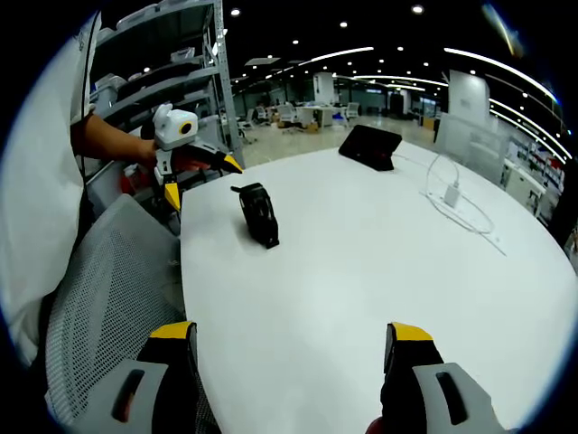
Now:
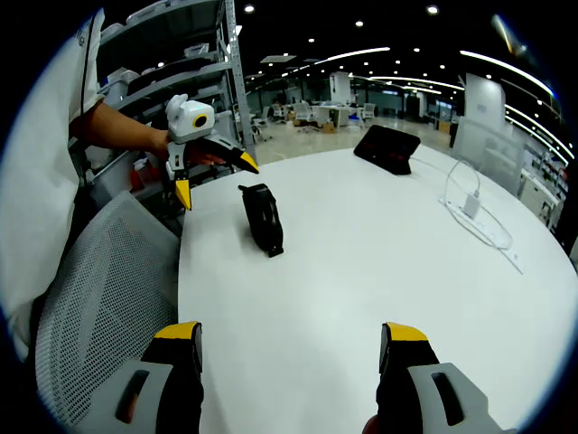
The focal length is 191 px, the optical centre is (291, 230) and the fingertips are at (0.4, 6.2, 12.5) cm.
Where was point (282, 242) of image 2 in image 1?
[277, 236]
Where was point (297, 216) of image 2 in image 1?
[290, 214]
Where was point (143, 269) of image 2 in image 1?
[145, 268]
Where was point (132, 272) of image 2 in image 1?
[135, 271]
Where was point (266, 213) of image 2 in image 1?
[263, 209]
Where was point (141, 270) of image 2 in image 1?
[143, 269]
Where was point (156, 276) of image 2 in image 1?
[158, 274]
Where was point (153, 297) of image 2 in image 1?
[156, 294]
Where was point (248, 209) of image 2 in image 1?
[245, 206]
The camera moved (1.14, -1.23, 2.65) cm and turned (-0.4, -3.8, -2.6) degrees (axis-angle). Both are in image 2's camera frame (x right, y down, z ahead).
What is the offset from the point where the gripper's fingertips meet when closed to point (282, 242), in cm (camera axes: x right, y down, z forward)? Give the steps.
Match in image 1: (277, 236)
Lens distortion: small
Corrected for the turn = (277, 236) rotated by (0.4, 3.8, 2.6) degrees = (289, 234)
Disparity in y = 234 - 242 = -8 px, too small to triangulate
Depth ~ 28.9 cm
Right of the camera = (x - centre x) * depth / focal length = (282 - 291) * 28.9 / 191 = -1.4 cm
Down from the camera = (y - centre y) * depth / focal length = (242 - 230) * 28.9 / 191 = 1.8 cm
From the fingertips = (right, down, depth) - fingertips = (-1.4, 1.8, 28.9) - (0.4, 6.2, 12.5) = (-1.8, -4.4, 16.4) cm
Between the fingers? no
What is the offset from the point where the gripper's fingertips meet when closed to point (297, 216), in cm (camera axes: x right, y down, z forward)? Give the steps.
Match in image 1: (290, 214)
Lens distortion: small
Corrected for the turn = (290, 214) rotated by (0.4, 3.8, 2.6) degrees = (303, 213)
Disparity in x = 303 - 297 = 6 px, too small to triangulate
Depth ~ 35.6 cm
Right of the camera = (x - centre x) * depth / focal length = (297 - 291) * 35.6 / 191 = 1.1 cm
Down from the camera = (y - centre y) * depth / focal length = (216 - 230) * 35.6 / 191 = -2.6 cm
From the fingertips = (right, down, depth) - fingertips = (1.1, -2.6, 35.6) - (0.4, 6.2, 12.5) = (0.7, -8.8, 23.1) cm
Between the fingers? no
